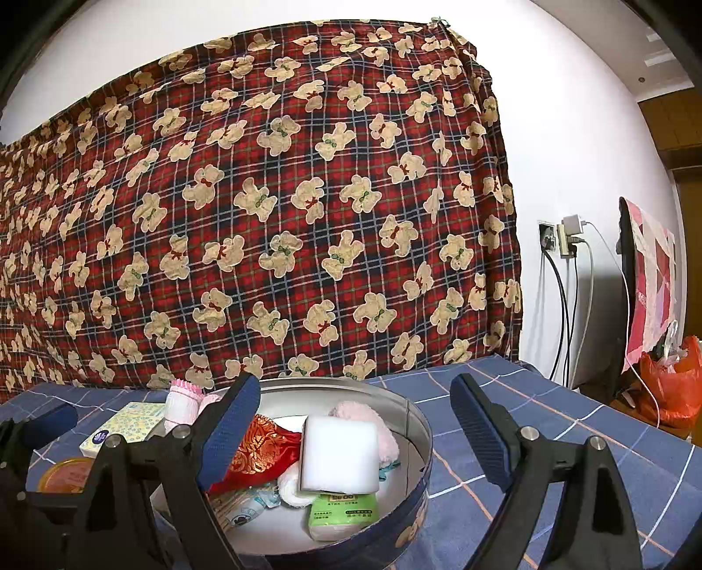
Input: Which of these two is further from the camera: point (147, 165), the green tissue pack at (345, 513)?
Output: It's point (147, 165).
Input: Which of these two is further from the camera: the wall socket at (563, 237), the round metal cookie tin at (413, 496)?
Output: It's the wall socket.
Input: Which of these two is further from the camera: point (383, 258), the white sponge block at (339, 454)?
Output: It's point (383, 258).
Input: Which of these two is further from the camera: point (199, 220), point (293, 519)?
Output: It's point (199, 220).
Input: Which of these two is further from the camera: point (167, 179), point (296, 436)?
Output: It's point (167, 179).
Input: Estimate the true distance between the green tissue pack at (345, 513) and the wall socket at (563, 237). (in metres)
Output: That's roughly 0.781 meters.
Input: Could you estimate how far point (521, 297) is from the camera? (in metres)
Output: Maybe 0.510 meters.
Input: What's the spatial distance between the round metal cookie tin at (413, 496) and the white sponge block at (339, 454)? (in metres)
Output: Roughly 0.059 meters in a straight line.
